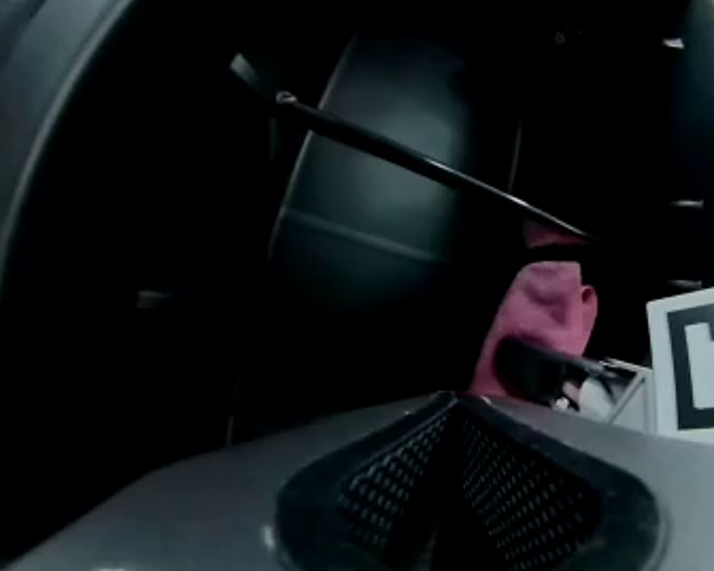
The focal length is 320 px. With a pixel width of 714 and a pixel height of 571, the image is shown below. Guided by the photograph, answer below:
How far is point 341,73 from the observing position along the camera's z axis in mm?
349

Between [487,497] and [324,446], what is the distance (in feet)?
0.172

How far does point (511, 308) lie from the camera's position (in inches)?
8.91

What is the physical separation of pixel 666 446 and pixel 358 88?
1.387 ft

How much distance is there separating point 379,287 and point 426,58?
0.323 m

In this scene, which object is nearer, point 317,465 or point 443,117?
point 317,465

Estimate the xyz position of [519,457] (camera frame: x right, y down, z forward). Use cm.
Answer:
(3.9, 4.7, 7.2)

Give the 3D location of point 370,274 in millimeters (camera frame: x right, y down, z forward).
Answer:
(15, -12, 365)

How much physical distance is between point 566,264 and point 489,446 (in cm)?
16.6

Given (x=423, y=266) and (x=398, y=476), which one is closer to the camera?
(x=398, y=476)

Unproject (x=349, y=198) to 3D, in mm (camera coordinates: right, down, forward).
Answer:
(-11, -96, 357)

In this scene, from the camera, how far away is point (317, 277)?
0.352m

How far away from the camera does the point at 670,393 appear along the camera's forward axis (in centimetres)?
8.8

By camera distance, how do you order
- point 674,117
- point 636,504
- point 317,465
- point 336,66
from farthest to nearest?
point 336,66, point 674,117, point 317,465, point 636,504

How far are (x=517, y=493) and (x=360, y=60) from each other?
0.441 m

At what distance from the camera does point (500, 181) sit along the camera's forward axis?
0.400 m

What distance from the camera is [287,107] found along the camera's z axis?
0.115 meters

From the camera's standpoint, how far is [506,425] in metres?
0.081

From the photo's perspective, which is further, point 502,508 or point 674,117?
point 674,117

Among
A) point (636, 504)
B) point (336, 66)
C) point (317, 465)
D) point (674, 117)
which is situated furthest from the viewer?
point (336, 66)

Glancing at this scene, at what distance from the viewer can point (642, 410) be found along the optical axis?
9.8cm

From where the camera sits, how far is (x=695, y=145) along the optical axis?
15.7cm
